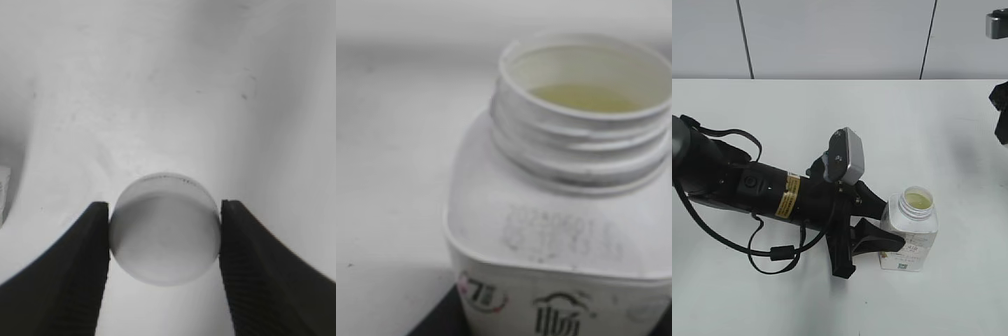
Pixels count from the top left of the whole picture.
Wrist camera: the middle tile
Question: Please state the horizontal and vertical adjustment that aligns the gripper's axis with the bottle at (573, 247). Round it.
Answer: right by 0.00 meters, up by 0.04 meters

Question: Compute the depth of the bottle at (573, 247) in camera coordinates. Round it.
Answer: approximately 0.08 meters

